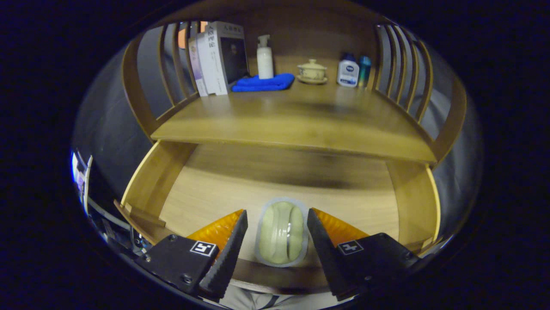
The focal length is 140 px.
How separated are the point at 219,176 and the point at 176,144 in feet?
0.479

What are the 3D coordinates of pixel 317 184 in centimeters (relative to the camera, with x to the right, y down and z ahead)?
(7.4, 5.8, 25.1)

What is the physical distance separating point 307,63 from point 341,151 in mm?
366

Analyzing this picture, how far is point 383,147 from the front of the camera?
141mm

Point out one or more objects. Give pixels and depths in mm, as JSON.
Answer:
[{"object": "wooden countertop", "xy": [300, 120], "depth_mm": 184}, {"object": "white pump bottle", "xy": [264, 58], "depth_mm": 286}, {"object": "saucer", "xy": [312, 82], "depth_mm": 304}, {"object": "slim teal can", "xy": [364, 71], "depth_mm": 272}, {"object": "pulled-open wooden drawer", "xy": [180, 190], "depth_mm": 250}, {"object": "folded blue cloth", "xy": [262, 82], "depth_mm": 283}]

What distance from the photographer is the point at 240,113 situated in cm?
21.0

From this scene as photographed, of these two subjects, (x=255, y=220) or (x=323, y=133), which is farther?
(x=255, y=220)

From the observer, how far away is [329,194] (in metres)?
0.233

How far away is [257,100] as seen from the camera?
0.246 m

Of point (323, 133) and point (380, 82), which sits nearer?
point (323, 133)

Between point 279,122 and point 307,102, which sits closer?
point 279,122

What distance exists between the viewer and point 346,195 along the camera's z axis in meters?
0.227

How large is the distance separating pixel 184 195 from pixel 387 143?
1.268ft

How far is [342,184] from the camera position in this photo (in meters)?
0.246

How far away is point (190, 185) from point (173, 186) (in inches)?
2.39

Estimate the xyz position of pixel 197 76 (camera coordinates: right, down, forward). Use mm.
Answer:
(-216, -243, 252)

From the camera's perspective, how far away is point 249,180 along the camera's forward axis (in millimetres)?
266

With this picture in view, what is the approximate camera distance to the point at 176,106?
0.246 m
